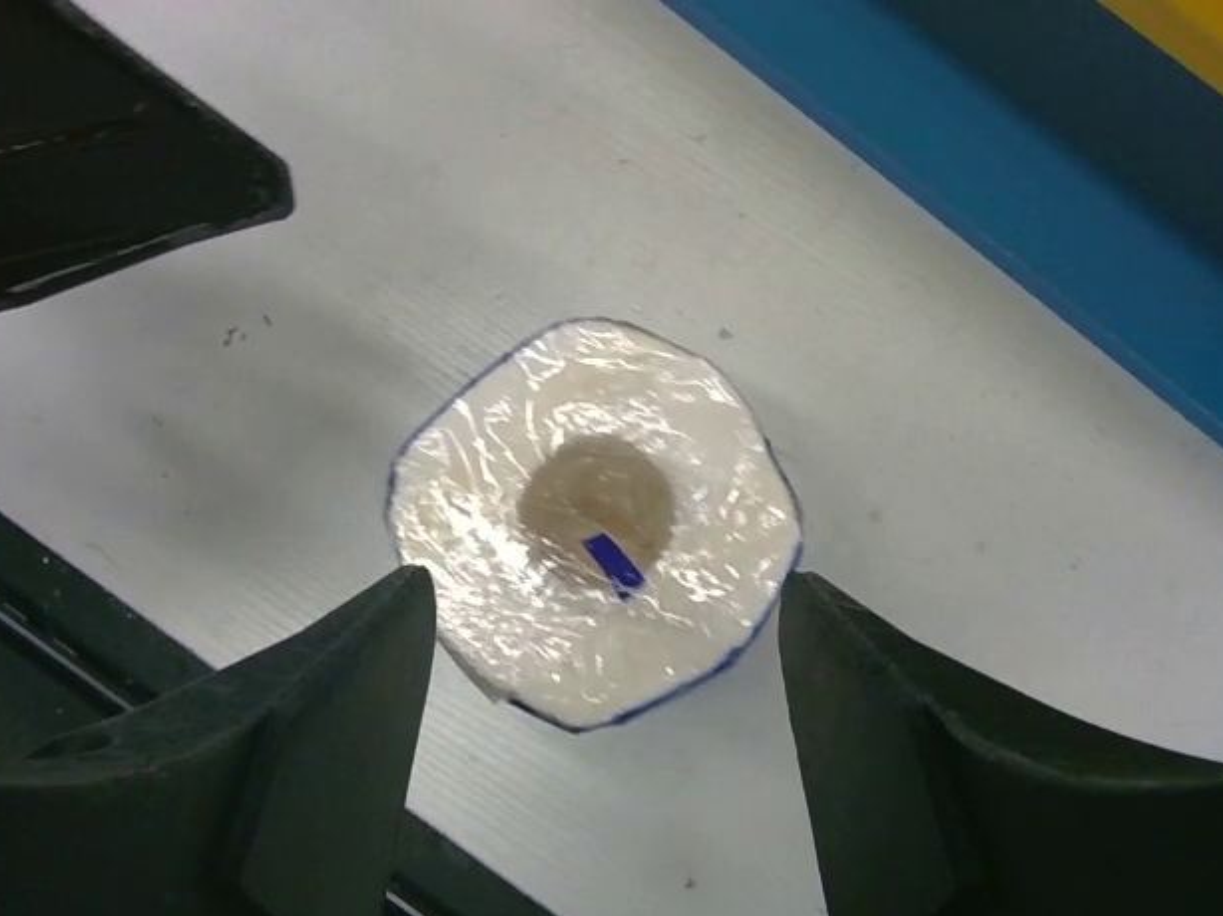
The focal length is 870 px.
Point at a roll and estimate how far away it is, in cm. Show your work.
Location: (594, 516)
Endpoints: (501, 359), (686, 687)
Size in pixels = sqrt((686 - 501)^2 + (687 - 359)^2) = 377 px
Actual size: about 10.0 cm
Distance from the camera = focal length * actual size / size in pixels = 870 * 10.0 / 377 = 23.1 cm
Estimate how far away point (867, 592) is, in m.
0.339
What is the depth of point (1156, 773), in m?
0.063
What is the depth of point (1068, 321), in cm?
35.5
